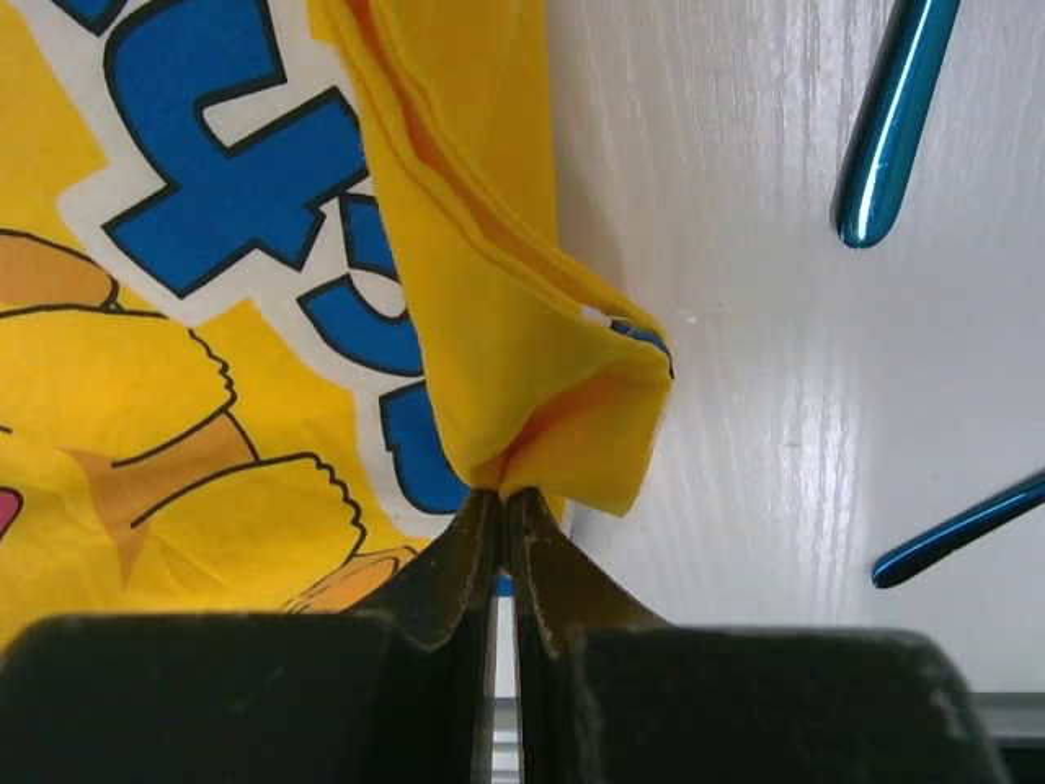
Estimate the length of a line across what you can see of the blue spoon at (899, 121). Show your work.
Real span ≈ 1.1 cm
Edges: (861, 111), (921, 128)
Span in pixels = √((921 − 861)² + (128 − 111)²) = 62 px
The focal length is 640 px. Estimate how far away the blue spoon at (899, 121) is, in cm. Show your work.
Distance = focal length × real span ÷ span in pixels = 640 × 1.1 ÷ 62 = 11.4 cm
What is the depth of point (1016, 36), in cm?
10.1
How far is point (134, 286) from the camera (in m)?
0.15
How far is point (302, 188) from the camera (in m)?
0.13
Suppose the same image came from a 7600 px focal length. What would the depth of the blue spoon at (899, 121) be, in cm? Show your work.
Distance = focal length × real span ÷ span in pixels = 7600 × 1.1 ÷ 62 = 134.8 cm
